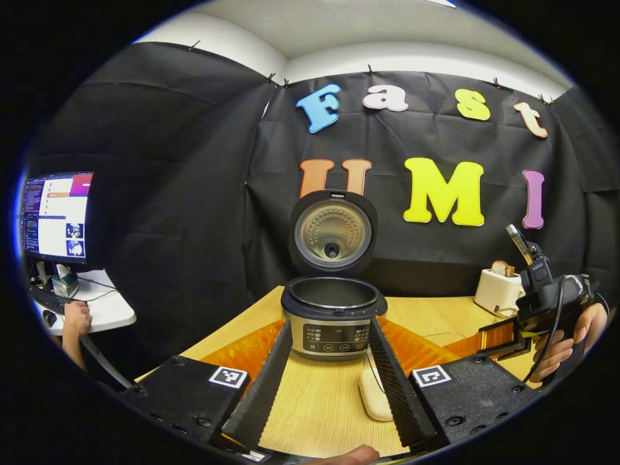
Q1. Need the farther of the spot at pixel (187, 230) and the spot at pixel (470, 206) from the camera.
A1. spot at pixel (187, 230)

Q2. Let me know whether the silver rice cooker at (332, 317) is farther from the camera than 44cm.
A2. nope

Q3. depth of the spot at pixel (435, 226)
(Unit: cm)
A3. 65.9

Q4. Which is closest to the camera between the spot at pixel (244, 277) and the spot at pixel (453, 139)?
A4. spot at pixel (453, 139)

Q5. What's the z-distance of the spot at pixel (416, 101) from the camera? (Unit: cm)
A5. 65.7

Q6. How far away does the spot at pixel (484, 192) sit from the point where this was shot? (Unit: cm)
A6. 55.2

